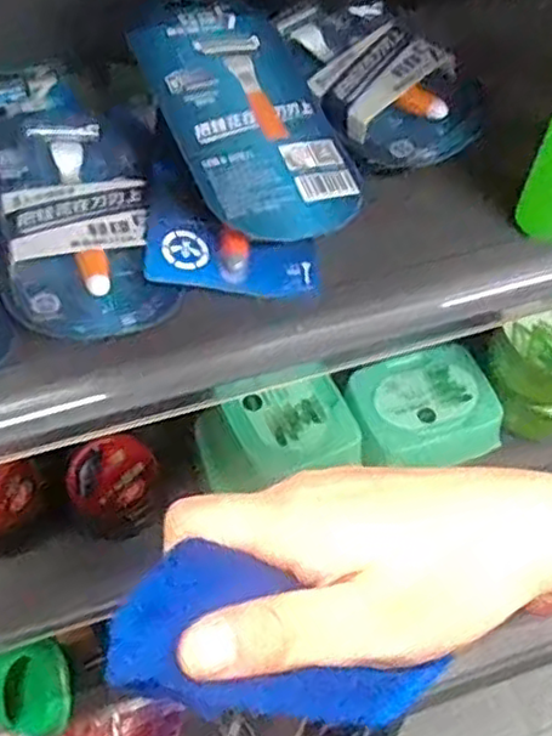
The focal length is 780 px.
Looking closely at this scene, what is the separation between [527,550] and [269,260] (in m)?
0.245

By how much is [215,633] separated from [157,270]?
0.828 feet

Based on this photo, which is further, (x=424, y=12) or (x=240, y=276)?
(x=424, y=12)

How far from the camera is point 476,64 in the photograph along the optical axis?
2.090 ft

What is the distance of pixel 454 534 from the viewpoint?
0.244 metres

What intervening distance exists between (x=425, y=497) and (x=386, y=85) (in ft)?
1.023

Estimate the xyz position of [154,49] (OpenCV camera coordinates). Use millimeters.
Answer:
(-72, -187, 464)

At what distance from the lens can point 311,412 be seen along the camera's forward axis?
24.01 inches

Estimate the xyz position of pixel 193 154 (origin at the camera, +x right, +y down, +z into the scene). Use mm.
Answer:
(-45, -117, 432)

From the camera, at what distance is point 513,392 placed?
676 mm

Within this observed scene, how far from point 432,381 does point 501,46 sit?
0.907 feet

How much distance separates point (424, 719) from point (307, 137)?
3.736ft

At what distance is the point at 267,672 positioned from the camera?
0.700 feet

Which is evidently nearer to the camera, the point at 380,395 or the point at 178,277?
the point at 178,277

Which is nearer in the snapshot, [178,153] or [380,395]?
[178,153]

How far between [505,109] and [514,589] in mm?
505

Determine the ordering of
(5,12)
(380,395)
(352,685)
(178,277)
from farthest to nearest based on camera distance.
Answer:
(380,395)
(5,12)
(178,277)
(352,685)

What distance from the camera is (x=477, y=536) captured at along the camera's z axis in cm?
24.4

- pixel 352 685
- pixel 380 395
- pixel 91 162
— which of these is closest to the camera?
pixel 352 685

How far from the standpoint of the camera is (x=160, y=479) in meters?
0.682

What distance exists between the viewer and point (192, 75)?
458mm

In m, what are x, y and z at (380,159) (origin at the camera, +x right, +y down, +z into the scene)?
(0.063, -0.125, 0.474)

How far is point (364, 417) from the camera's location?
661 millimetres
